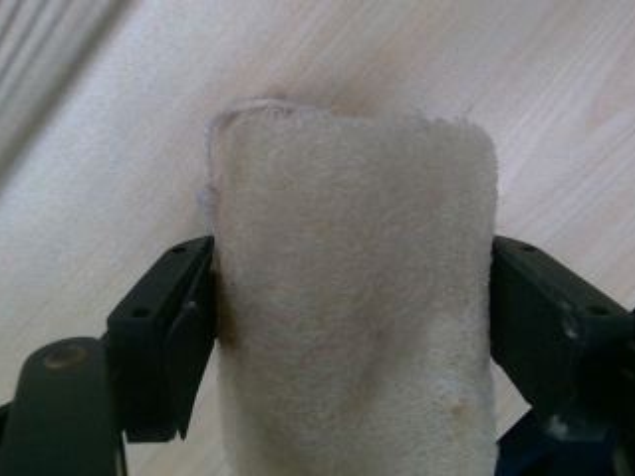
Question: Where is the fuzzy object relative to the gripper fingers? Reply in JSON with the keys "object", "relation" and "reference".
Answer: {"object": "fuzzy beige object", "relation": "between", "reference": "two black gripper fingers"}

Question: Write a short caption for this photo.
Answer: Black gripper fingers close around a fuzzy beige object above a pale wood-grain surface.

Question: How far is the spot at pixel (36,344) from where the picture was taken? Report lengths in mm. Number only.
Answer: 125

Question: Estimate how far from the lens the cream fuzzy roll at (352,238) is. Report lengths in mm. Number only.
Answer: 73

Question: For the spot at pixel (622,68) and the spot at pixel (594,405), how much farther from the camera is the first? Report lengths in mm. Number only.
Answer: 70

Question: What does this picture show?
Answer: A close-up view of a soft, beige, towel-like object between two black gripper fingers, with a light wood-grain surface behind it.

